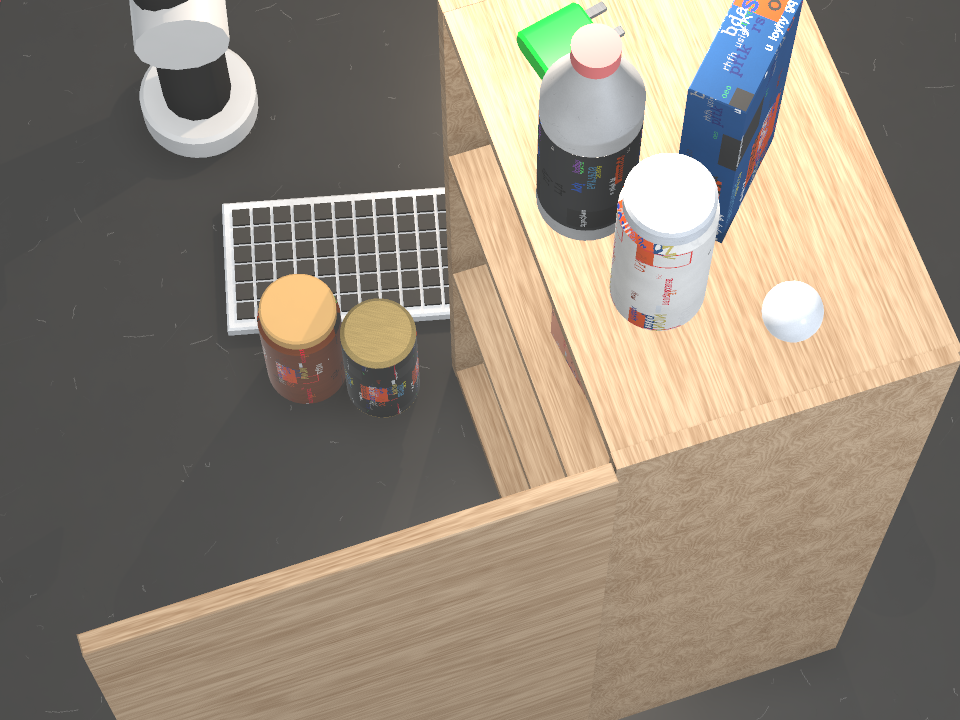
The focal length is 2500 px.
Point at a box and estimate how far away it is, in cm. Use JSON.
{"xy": [739, 97], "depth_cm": 145.9}
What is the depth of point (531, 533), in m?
1.585
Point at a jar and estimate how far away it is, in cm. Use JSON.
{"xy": [301, 338], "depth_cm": 213.6}
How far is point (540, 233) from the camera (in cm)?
161.9
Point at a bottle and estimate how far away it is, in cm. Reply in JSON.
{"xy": [588, 134], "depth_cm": 148.9}
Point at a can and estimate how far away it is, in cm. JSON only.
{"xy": [380, 357], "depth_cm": 214.3}
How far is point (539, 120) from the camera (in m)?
1.524
